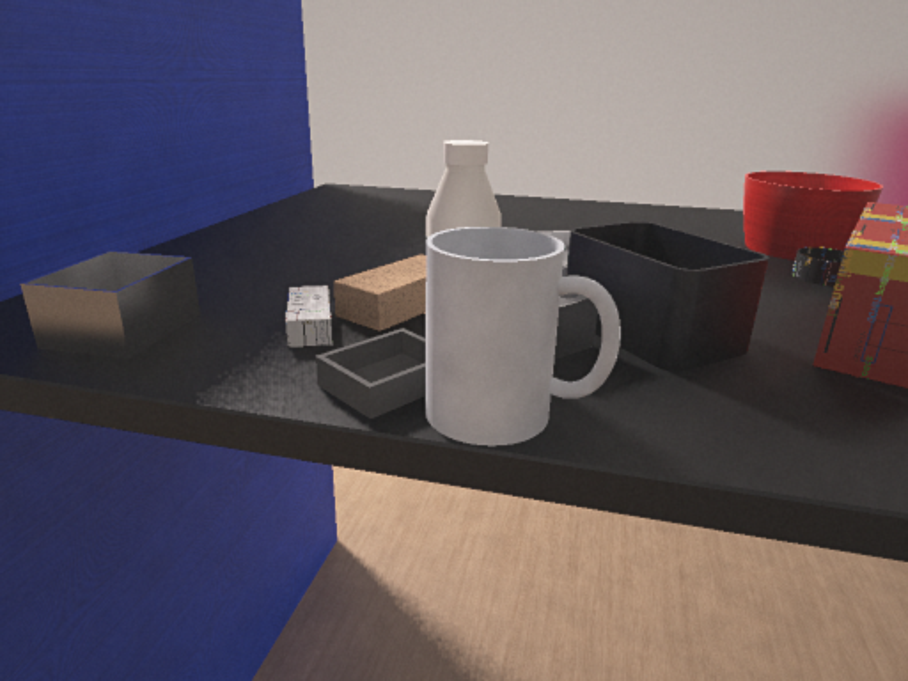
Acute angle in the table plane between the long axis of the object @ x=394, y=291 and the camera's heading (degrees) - 37 degrees
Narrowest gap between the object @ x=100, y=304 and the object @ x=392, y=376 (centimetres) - 15.1 centimeters
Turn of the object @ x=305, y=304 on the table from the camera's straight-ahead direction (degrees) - 12 degrees
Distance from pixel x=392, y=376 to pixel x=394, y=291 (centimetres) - 14.2 centimeters
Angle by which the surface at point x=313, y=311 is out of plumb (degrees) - 89 degrees
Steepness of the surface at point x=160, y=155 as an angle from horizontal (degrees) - 90 degrees
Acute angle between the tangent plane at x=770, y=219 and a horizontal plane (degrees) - 79 degrees
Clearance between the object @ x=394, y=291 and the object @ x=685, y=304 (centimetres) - 9.8 centimeters
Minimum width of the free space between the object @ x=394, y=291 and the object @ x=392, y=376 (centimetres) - 5.1 centimeters
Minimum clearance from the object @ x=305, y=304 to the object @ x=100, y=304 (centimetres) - 7.8 centimeters
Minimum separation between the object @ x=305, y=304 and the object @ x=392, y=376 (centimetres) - 5.1 centimeters
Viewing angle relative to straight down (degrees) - 67 degrees
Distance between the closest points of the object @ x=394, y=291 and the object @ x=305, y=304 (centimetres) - 0.5 centimeters
